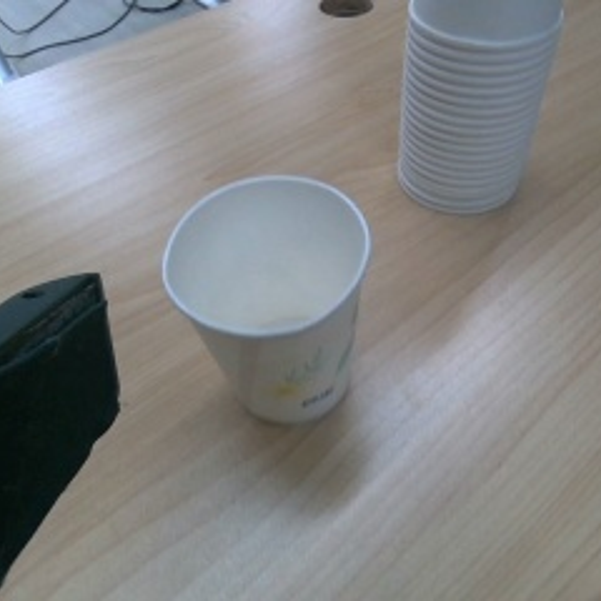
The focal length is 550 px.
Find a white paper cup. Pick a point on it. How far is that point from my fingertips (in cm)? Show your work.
Where the fingertips would meet: pixel (396, 310), depth ≈ 11.2 cm
White paper cup: pixel (269, 244), depth ≈ 22.5 cm
Forward = object depth − fingertip depth = 22.5 − 11.2 = 11.3 cm
Right of the fingertips ≈ -4.2 cm
Down from the fingertips ≈ -2.5 cm
Total distance = √(forward² + right² + down²) = √(11.3² + (-4.2)² + (-2.5)²) = 12.3 cm
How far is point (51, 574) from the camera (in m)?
0.195
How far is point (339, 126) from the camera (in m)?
0.365
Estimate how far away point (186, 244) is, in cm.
19.6
